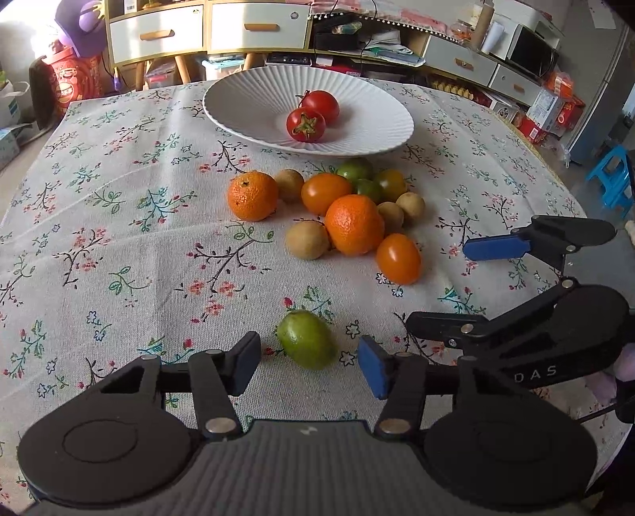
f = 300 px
Question: the depth at the surface at [249, 51] in m? Number only.
Answer: 0.881

Question: Looking at this photo, what's the depth of the surface at [378, 60] in m? Number only.
Answer: 0.990

Question: Which one is deeper in the image, the surface at [238, 108] or the surface at [235, 320]?
Answer: surface at [238, 108]

Question: the depth at the surface at [328, 317] in m? Number only.
Answer: 0.179

Question: How far apart are the surface at [378, 60] and the surface at [361, 291] in real space, point to point in m? Number only.
Answer: 1.237

Question: Tell me the distance between the camera and the surface at [455, 328]. Measure in m. Number only.
Answer: 0.141

Question: Calculate the distance from the surface at [238, 108] to the surface at [235, 320]. Measure in m. Number only.
Answer: 0.212

